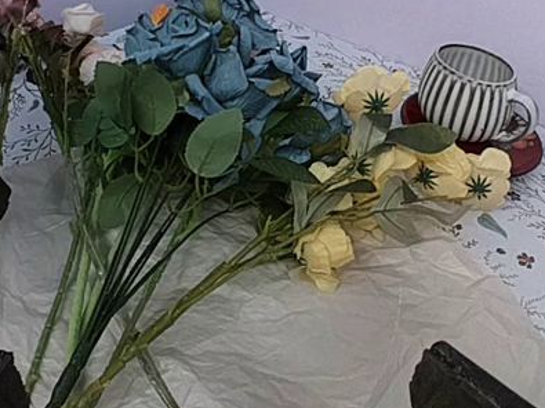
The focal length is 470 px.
Which side of the mug at (x=469, y=94) would you tap to send it toward the middle of the picture, right or left? right
Would shoving the mug at (x=469, y=94) leftward bring it closer to the middle of the picture? yes
